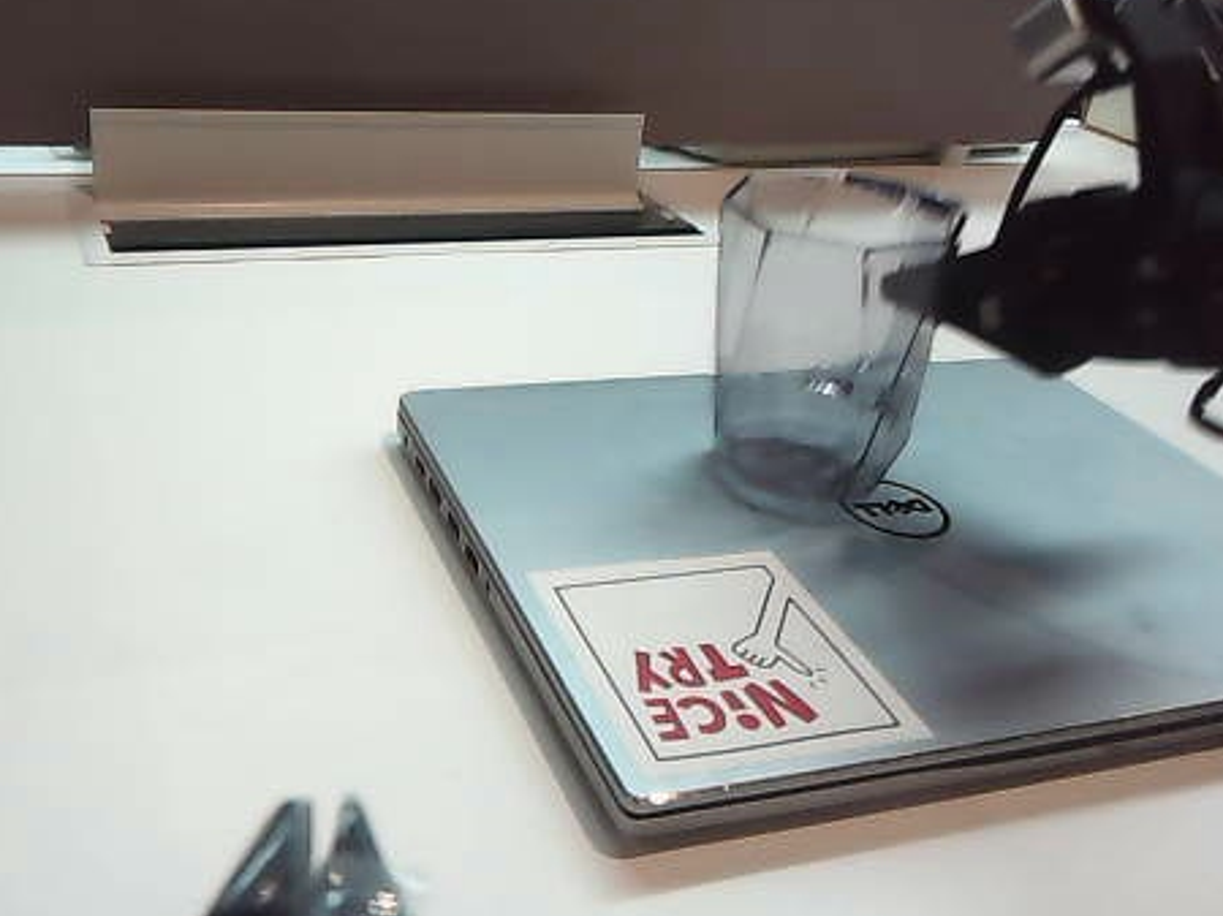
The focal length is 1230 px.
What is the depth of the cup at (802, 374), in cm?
45.9
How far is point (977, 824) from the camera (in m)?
0.349
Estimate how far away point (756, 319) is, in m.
0.442
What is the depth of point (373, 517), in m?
0.465
